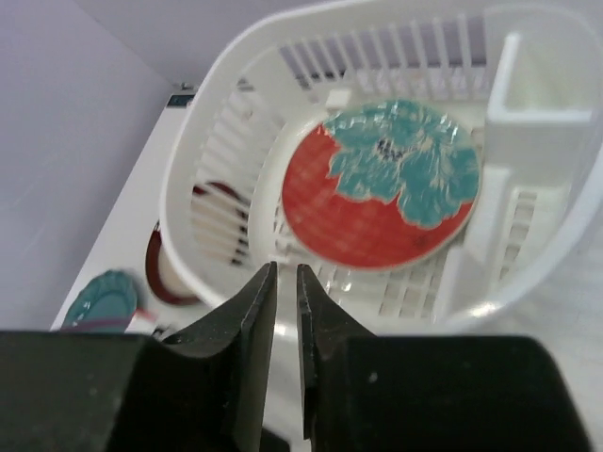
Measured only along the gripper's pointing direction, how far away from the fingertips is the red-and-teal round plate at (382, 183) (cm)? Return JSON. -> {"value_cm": 22.1}
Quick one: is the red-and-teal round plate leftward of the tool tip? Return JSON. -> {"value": false}
